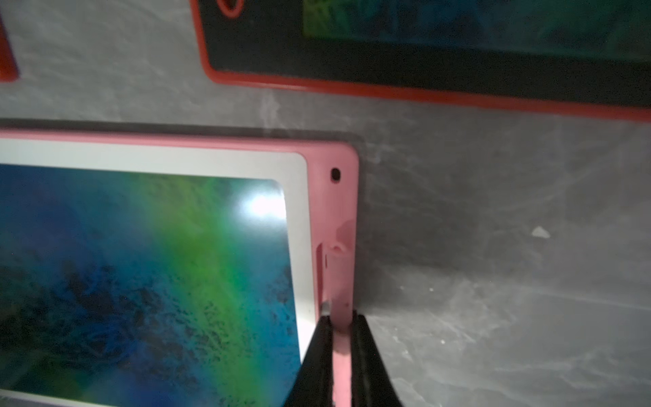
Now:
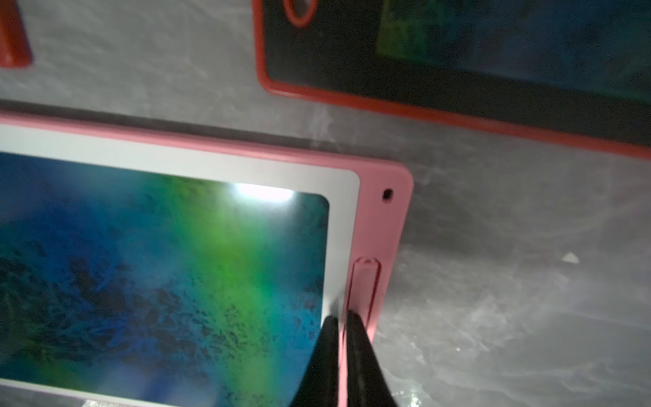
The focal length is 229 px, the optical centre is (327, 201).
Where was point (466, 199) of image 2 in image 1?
[419, 175]
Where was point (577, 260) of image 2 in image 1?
[547, 235]
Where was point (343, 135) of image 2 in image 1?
[291, 119]
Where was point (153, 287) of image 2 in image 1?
[136, 284]
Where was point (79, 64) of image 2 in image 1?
[56, 73]
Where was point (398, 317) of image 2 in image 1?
[375, 307]
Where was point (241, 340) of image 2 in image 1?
[223, 340]
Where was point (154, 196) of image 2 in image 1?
[127, 191]
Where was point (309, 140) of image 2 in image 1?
[262, 128]
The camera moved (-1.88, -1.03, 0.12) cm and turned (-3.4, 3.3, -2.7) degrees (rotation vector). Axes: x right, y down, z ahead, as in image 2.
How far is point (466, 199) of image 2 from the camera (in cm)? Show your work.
In image 1: (419, 175)
Lens distortion: small
Corrected for the turn = (419, 175) rotated by (3.4, -3.3, 2.7) degrees = (406, 166)
Parallax in x = 406 - 466 = -60 px
Pixels from centre = 406 - 327 = 79 px
Depth = (focal length · move right - pixels from centre · move ahead) / parallax = (229 · (-1.88) - 79 · 0.12) / (-60) = (-430.52 - 9.48) / (-60) = -440 / (-60) = 7.3 cm
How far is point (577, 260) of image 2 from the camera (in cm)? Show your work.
In image 1: (547, 235)
Lens distortion: small
Corrected for the turn = (547, 235) rotated by (3.4, -3.3, 2.7) degrees = (520, 229)
Parallax in x = 520 - 577 = -57 px
Pixels from centre = 520 - 327 = 193 px
Depth = (focal length · move right - pixels from centre · move ahead) / parallax = (229 · (-1.88) - 193 · 0.12) / (-57) = (-430.52 - 23.16) / (-57) = -453.68 / (-57) = 8.0 cm
